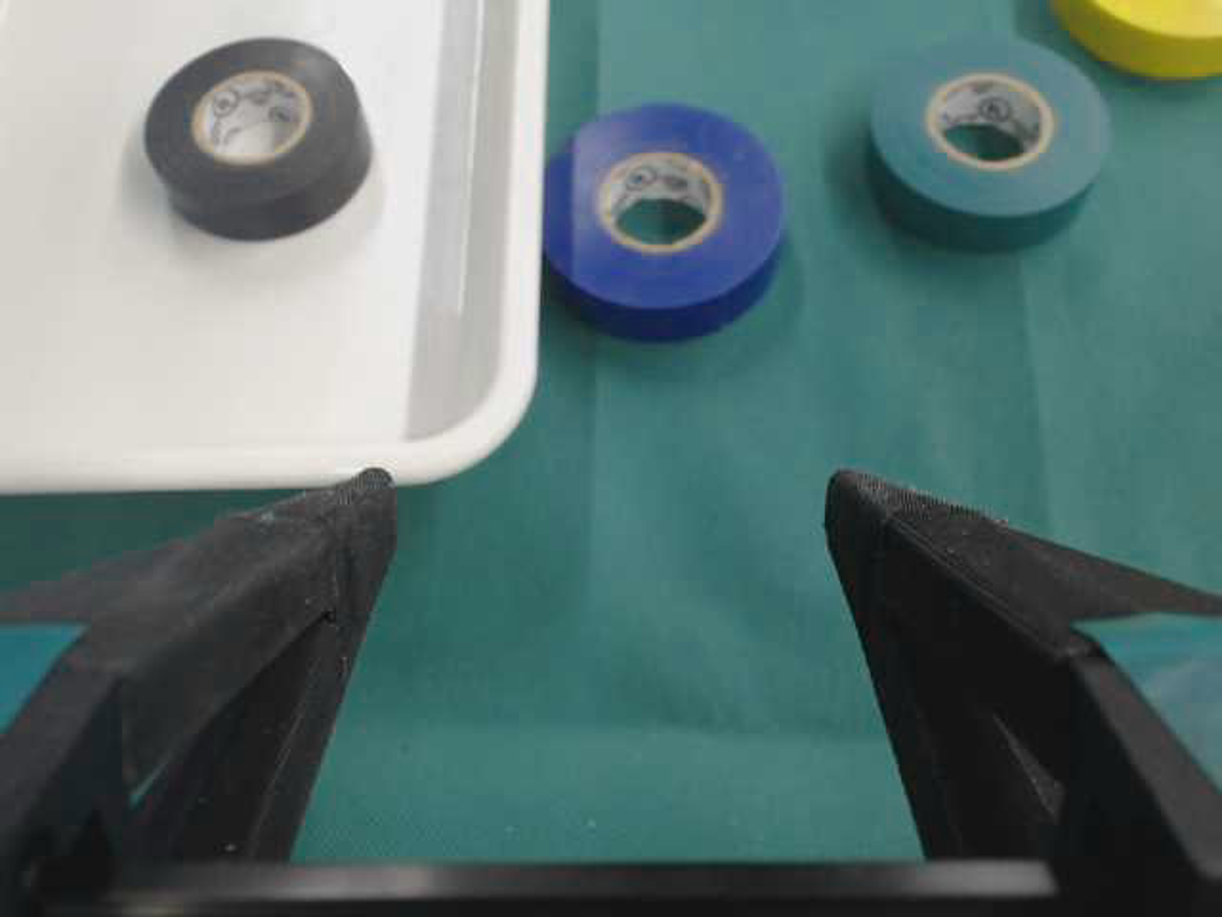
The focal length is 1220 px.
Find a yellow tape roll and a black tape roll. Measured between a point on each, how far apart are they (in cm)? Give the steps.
Yellow tape roll: at (1169, 39), depth ≈ 37.7 cm
Black tape roll: at (256, 134), depth ≈ 39.4 cm
Difference across the image ≈ 29.0 cm
Depth difference = 39.4 - 37.7 = 1.7 cm
Total distance = √(difference across the image² + depth difference²) = √(29.0² + 1.7²) = 29.0 cm
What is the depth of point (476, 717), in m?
0.309
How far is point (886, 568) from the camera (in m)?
0.141
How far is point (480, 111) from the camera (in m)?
0.392
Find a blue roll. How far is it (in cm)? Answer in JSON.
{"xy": [669, 291], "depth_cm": 34.4}
